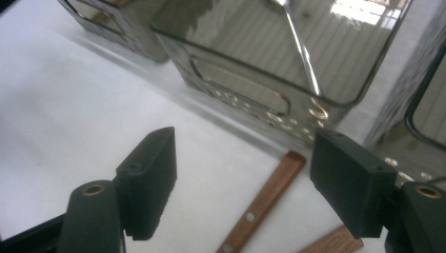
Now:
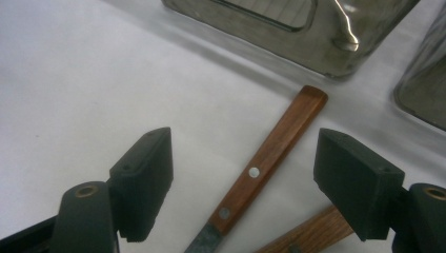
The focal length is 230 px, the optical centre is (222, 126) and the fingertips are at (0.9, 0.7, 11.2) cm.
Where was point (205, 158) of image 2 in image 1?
[214, 204]
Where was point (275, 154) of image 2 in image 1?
[266, 203]
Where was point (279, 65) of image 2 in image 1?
[271, 133]
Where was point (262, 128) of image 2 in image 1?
[257, 181]
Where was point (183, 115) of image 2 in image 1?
[197, 168]
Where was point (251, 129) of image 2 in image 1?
[249, 182]
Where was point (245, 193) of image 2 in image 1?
[243, 233]
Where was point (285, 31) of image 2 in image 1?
[273, 113]
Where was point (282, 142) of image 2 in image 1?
[271, 194]
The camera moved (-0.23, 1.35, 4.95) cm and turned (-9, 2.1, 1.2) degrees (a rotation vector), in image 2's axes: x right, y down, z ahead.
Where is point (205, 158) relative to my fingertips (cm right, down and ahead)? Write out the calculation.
In image 1: (214, 204)
Lens distortion: small
Corrected for the turn = (214, 204) rotated by (9, -2.1, -1.2) degrees = (207, 166)
Disparity in y = 166 - 158 = 8 px, too small to triangulate
Depth by eye ~ 14.4 cm
Right of the camera = (x - centre x) * depth / focal length = (205 - 222) * 14.4 / 230 = -1.1 cm
Down from the camera = (y - centre y) * depth / focal length = (158 - 126) * 14.4 / 230 = 2.0 cm
Offset = (right, down, depth) - fingertips = (-1.1, 2.0, 14.4) - (0.9, 0.7, 11.2) = (-2.0, 1.3, 3.2) cm
Would closing now pinch that exact spot? no
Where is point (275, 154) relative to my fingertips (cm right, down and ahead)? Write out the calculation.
In image 1: (266, 203)
Lens distortion: small
Corrected for the turn = (266, 203) rotated by (9, -2.1, -1.2) degrees = (257, 163)
Disparity in x = 257 - 275 = -18 px
Pixels from centre = 257 - 222 = 35 px
Depth = (focal length * move right - pixels from centre * move ahead) / disparity = (230 * (-0.23) - 35 * 4.95) / (-18) = (-52.9 - 173.25) / (-18) = -226.15 / (-18) = 12.6 cm
Right of the camera = (x - centre x) * depth / focal length = (275 - 222) * 12.6 / 230 = 2.9 cm
Down from the camera = (y - centre y) * depth / focal length = (154 - 126) * 12.6 / 230 = 1.5 cm
Offset = (right, down, depth) - fingertips = (2.9, 1.5, 12.6) - (0.9, 0.7, 11.2) = (2.0, 0.8, 1.4) cm
Would closing now pinch that exact spot? maybe
